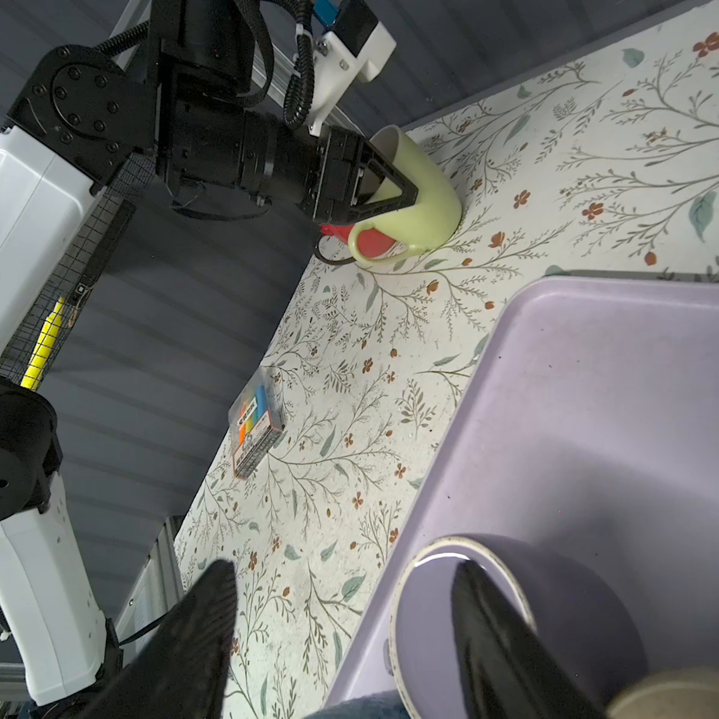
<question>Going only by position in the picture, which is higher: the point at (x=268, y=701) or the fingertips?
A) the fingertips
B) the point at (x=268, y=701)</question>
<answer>A) the fingertips</answer>
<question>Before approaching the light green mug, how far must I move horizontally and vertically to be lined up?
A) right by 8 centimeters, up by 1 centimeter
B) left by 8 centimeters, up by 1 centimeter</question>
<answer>A) right by 8 centimeters, up by 1 centimeter</answer>
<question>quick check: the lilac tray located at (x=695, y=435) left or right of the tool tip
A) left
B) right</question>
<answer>B) right</answer>
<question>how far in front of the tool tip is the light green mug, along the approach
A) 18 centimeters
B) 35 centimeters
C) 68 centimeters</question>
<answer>B) 35 centimeters</answer>
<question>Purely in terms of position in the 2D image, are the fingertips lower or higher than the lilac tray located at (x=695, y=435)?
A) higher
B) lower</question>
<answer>B) lower</answer>
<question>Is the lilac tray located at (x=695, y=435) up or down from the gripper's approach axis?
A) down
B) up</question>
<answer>A) down</answer>
